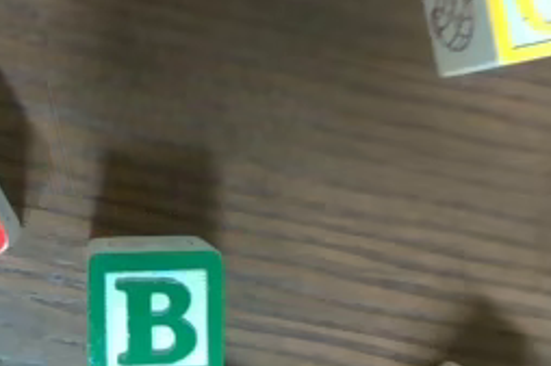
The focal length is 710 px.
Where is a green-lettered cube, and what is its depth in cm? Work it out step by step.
Location: (155, 276)
Edges: (90, 312), (224, 312)
Apparent size = 224 - 90 = 134 px
True size ≈ 3.0 cm
Depth = focal length × true size / apparent size = 710 × 3.0 / 134 = 15.9 cm
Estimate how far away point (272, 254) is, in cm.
19.0
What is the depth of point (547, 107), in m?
0.201
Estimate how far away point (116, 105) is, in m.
0.183
